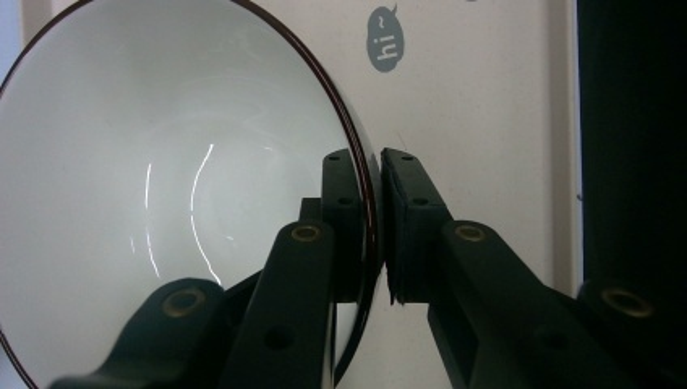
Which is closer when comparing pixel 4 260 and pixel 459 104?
pixel 4 260

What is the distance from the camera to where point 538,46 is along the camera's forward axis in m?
0.17

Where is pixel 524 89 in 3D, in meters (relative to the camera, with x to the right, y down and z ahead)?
(0.089, -0.052, 0.172)

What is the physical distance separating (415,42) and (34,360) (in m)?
0.21

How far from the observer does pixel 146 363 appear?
4.8cm

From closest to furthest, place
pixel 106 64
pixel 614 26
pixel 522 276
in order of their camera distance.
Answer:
pixel 522 276, pixel 106 64, pixel 614 26

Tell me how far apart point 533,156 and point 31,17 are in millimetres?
262

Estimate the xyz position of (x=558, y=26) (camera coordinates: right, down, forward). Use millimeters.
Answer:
(105, -82, 170)

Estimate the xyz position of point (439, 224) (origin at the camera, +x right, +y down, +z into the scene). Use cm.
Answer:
(2.2, 0.7, 8.1)

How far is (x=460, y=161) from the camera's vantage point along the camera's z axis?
17.6 cm

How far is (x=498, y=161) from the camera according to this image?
175 mm

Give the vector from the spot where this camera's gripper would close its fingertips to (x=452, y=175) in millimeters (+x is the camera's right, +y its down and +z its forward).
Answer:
(50, -5, 69)

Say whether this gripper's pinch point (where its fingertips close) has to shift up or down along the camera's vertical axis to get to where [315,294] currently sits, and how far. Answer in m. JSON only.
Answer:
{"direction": "down", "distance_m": 0.021}

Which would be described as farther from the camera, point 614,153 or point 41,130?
point 614,153

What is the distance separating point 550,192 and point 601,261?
4.3cm

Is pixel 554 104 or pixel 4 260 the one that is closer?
pixel 4 260

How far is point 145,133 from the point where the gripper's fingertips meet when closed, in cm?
10.2

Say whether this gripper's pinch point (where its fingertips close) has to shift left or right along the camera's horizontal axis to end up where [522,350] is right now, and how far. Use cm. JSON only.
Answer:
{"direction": "right", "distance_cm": 2.0}

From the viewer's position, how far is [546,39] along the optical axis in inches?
6.72

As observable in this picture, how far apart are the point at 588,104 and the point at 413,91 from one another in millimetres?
85

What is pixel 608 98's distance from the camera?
170mm

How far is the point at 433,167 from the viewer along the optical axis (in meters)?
0.18

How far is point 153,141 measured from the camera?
0.15 m

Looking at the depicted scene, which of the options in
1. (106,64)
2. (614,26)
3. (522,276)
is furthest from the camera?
(614,26)

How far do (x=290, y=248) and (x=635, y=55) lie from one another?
0.644 feet

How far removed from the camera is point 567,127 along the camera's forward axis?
0.561 ft

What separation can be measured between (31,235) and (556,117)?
23.8 cm
